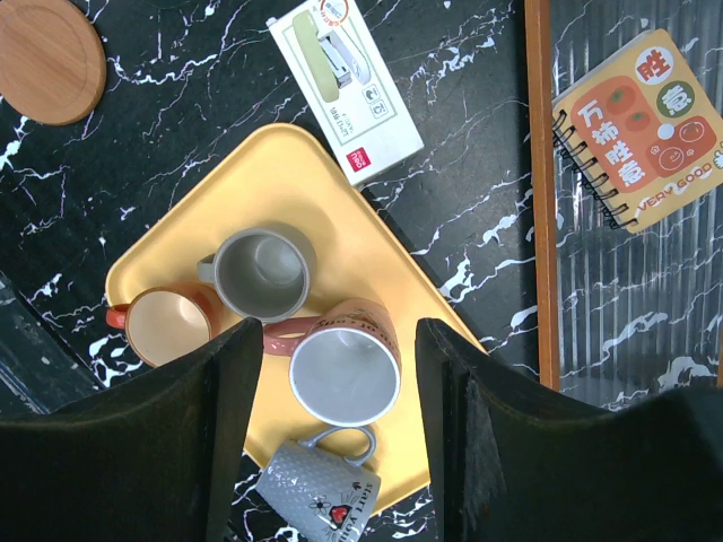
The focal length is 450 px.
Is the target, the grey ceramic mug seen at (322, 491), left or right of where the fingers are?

Left, I think.

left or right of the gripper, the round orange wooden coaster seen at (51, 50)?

Left, I think.

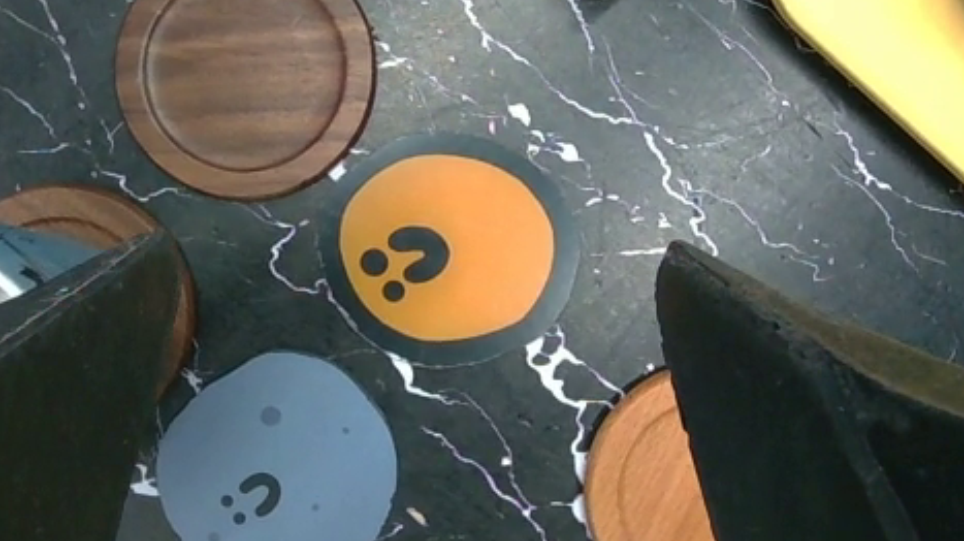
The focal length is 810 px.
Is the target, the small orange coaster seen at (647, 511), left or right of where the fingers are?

Right, I think.

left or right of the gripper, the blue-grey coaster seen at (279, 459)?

Left, I think.

